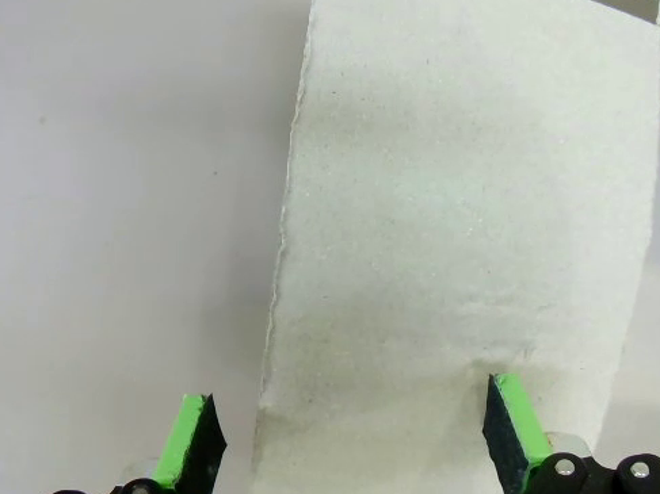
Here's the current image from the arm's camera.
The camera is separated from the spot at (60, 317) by 0.27 meters.
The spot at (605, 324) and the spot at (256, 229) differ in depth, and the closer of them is the spot at (605, 324).
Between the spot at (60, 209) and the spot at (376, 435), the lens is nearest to the spot at (376, 435).
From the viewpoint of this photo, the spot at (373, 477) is 0.15 meters away.
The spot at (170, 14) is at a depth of 0.25 meters.
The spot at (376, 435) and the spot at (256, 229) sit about 0.14 meters from each other.
